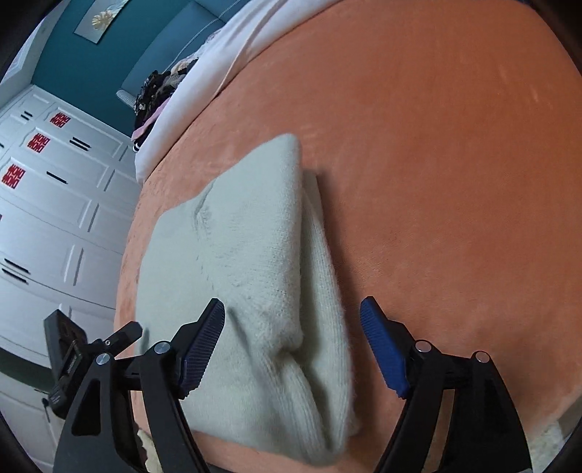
Prompt: From where this photo was taken, how far away is the point at (363,201)? Tell me briefly.
Response: 6.4 inches from the camera.

Prompt: How far off is the point at (444,237) from whoever took this picture? Tell me briefly.
Response: Roughly 4.6 inches.

Prompt: The blanket near (437,182) to the point at (307,332), how far? Tell me briefly. Not visible? Then just say "missing".
Response: Just about 5.1 inches.

